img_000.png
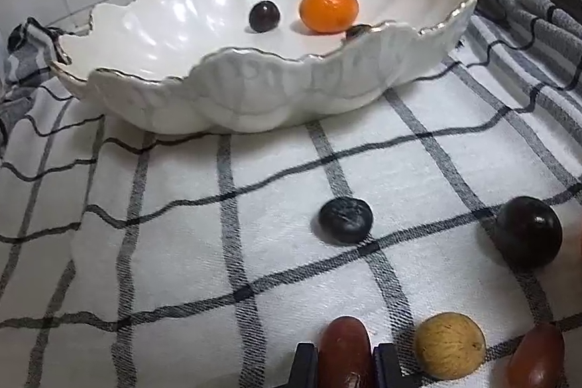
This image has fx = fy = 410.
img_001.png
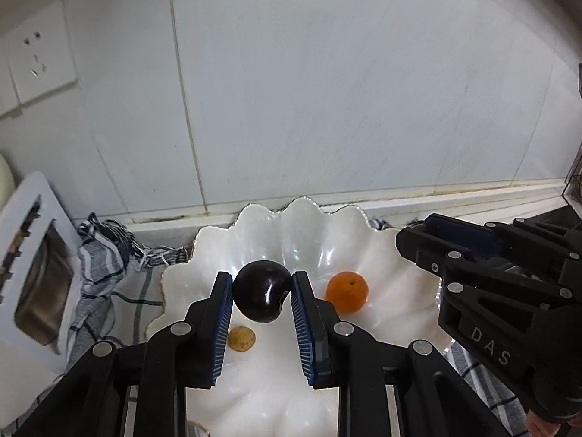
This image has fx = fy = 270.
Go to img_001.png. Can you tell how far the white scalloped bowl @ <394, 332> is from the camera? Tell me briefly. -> About 23.5 centimeters.
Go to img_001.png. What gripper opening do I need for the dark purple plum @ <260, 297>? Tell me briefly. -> Looks like 2.5 centimeters.
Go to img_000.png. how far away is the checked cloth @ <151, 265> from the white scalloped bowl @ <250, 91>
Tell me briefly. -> Estimated: 8.5 centimeters.
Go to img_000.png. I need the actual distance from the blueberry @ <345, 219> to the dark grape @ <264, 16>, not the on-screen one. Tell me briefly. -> About 23.2 centimeters, straight-line.
